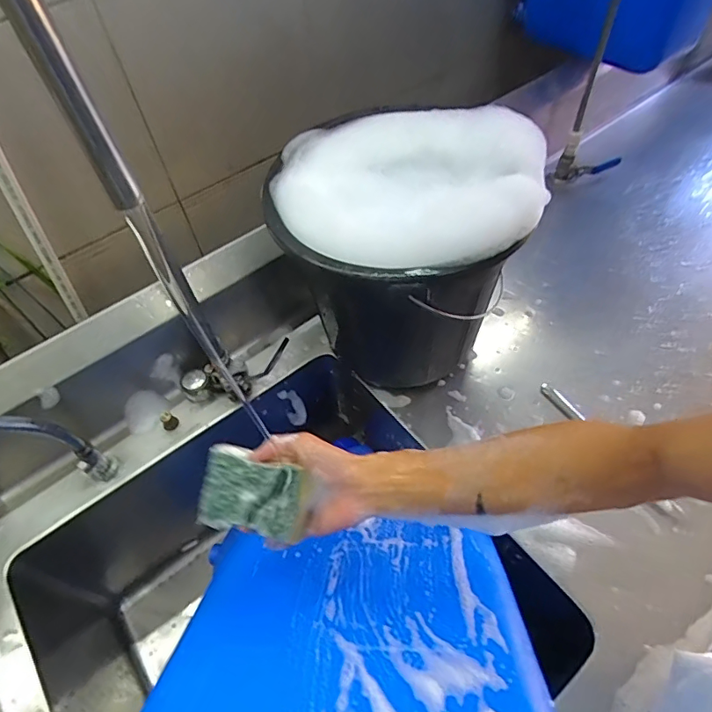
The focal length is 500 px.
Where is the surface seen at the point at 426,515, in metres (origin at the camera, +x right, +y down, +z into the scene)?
(0.063, 0.142, 0.444)

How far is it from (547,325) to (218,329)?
50.8 centimetres

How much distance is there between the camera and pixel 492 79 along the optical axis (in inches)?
42.75

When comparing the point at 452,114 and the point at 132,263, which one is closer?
the point at 452,114

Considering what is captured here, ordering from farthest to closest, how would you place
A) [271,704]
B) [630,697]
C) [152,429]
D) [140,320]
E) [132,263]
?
[132,263], [152,429], [140,320], [630,697], [271,704]

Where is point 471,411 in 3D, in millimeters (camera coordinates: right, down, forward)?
(161, 78, 697)

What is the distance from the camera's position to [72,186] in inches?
27.17

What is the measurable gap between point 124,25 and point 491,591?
0.776 m

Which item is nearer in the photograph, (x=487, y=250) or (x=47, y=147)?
(x=487, y=250)

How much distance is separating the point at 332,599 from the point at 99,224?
0.615 meters

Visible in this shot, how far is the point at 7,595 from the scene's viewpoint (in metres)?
0.592

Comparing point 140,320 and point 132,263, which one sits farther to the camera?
point 132,263

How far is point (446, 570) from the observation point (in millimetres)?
513

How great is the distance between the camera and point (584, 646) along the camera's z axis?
53.6 centimetres

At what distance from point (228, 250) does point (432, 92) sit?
0.747 m

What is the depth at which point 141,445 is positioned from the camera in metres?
0.701

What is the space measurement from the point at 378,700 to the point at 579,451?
24.4 cm

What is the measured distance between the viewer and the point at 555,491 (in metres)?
0.415

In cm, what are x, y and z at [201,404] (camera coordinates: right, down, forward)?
(-22.3, 7.0, 72.3)

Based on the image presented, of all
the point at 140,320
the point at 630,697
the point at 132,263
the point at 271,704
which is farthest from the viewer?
the point at 132,263

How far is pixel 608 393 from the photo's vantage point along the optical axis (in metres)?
0.698

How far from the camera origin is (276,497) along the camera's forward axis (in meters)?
0.450

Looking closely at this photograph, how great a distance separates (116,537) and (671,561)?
0.795 metres
